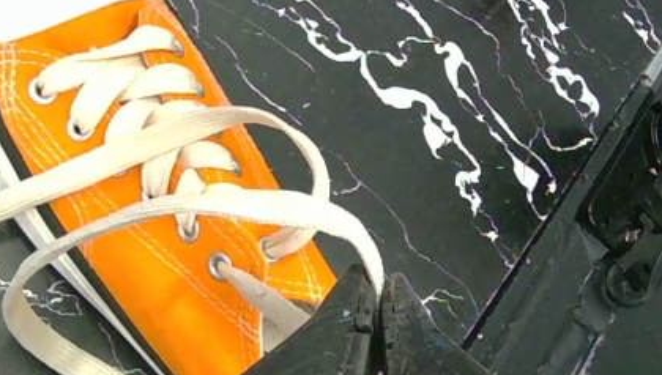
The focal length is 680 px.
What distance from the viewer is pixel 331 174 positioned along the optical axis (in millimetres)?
321

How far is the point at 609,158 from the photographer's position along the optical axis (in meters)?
0.415

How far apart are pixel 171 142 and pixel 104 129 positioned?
0.024 m

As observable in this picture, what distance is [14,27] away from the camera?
0.766 feet

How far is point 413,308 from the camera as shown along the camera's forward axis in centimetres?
12.2

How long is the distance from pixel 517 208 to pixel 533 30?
11.7 centimetres

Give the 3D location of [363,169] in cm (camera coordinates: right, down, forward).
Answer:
(1.6, -0.9, 32.9)

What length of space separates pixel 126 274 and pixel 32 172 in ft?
0.151

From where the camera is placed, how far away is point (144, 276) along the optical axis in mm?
230

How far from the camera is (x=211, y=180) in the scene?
0.230 meters

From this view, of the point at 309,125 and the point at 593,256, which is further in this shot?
the point at 593,256

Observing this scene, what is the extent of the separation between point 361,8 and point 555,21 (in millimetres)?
142

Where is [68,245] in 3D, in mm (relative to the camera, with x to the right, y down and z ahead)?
(-86, 19, 231)

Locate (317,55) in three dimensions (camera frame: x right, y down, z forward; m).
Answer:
(-0.006, -0.063, 0.334)

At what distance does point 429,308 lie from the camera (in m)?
0.325

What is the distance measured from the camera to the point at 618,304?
14.77 inches

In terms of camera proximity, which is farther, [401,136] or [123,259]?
[401,136]

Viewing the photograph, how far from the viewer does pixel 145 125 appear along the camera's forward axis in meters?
0.233

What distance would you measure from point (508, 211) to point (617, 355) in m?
0.104

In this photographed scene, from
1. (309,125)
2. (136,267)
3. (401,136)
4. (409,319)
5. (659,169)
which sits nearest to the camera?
(409,319)

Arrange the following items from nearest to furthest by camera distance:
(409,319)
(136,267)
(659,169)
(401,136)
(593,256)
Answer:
(409,319) → (136,267) → (401,136) → (593,256) → (659,169)

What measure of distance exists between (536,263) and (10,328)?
0.829 ft

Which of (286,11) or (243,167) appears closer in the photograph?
(243,167)
